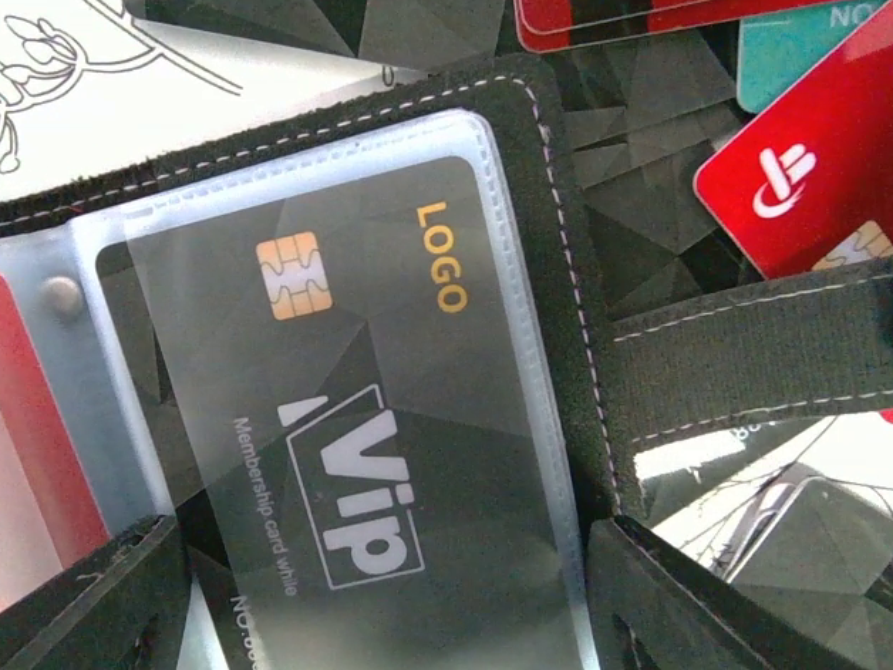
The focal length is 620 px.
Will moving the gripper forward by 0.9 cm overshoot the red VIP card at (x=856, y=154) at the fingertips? no
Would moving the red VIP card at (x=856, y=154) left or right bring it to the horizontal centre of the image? left
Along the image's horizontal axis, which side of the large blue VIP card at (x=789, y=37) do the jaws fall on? left
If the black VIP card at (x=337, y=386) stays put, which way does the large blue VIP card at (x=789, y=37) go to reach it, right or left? left
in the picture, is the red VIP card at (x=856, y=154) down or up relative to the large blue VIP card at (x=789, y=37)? down
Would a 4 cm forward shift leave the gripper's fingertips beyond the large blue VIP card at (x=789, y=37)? yes
